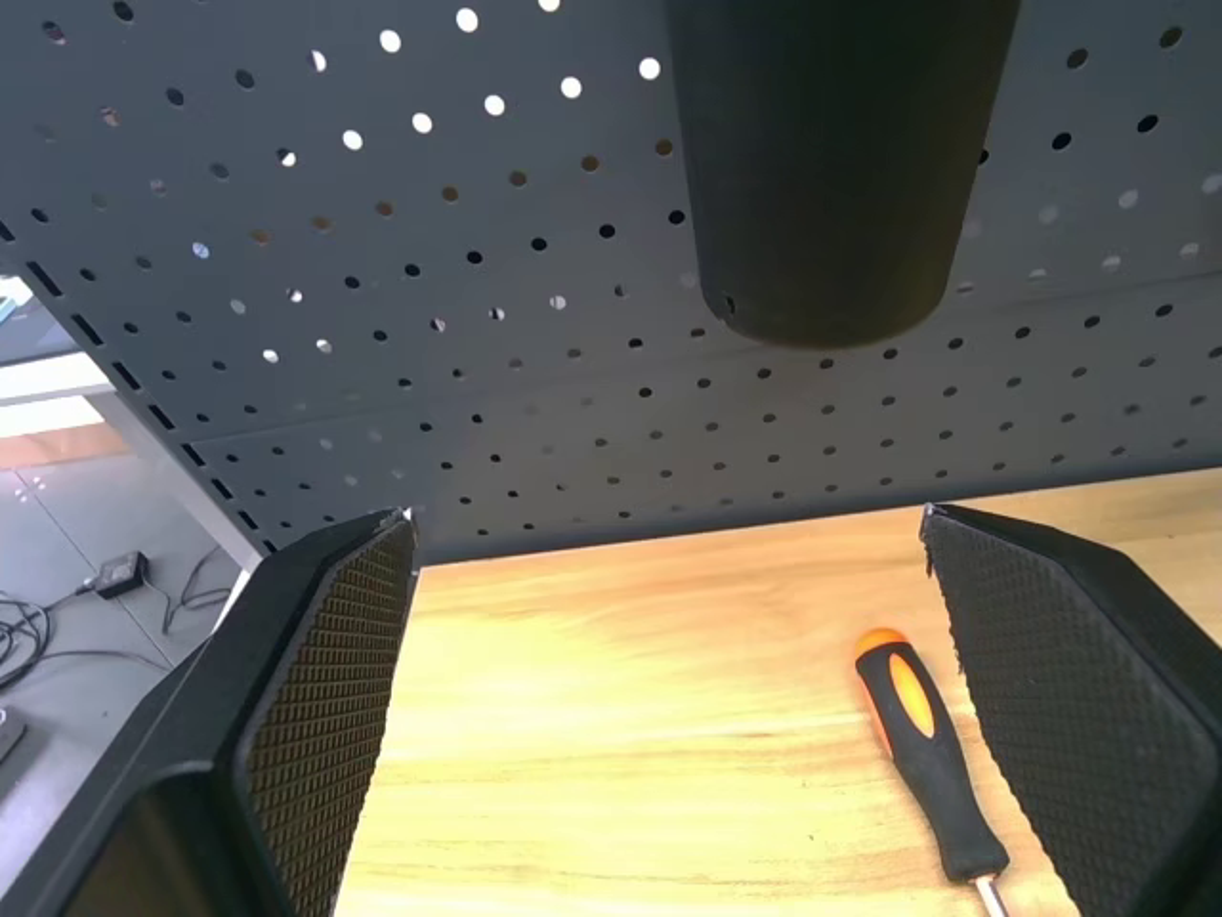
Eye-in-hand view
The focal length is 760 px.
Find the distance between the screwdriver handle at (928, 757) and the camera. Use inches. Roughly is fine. 10 inches.
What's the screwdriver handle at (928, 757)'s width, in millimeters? 22 millimeters.
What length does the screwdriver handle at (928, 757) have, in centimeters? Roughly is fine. 9 centimeters.
